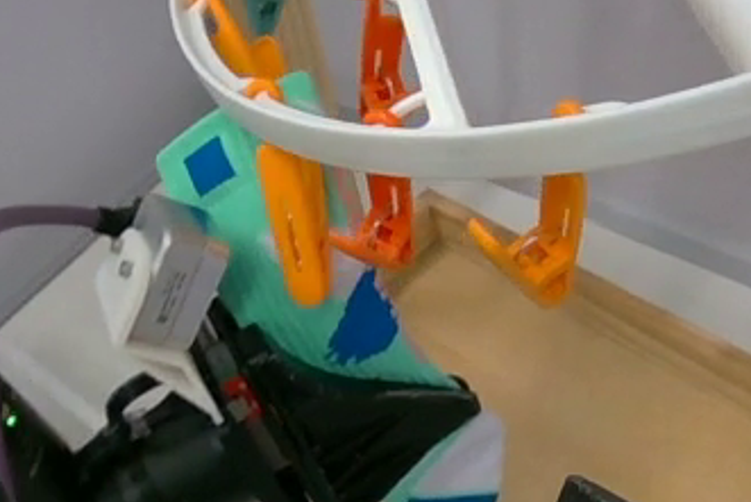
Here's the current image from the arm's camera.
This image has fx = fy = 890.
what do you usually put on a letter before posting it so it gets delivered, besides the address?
a postage stamp
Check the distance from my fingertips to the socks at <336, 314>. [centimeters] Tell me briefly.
The gap between the jaw tips and the socks at <336, 314> is about 20.1 centimetres.
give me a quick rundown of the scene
A curved white hanger frame with orange and red-orange clips hangs across the top of the view. Below it, a black gripper is by a mint green fabric item with blue patches, which looks like a sock. A wooden surface with a raised edge is on the right, with a plain pale wall behind.
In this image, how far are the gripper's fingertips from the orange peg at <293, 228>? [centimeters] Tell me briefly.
The orange peg at <293, 228> lies roughly 16.5 centimetres from the fingertips.
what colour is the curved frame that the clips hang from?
white
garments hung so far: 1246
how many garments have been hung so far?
1246 garments have been hung so far.
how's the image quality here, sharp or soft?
It's a bit soft, with fine detail smeared, but the main objects are still easy to make out.
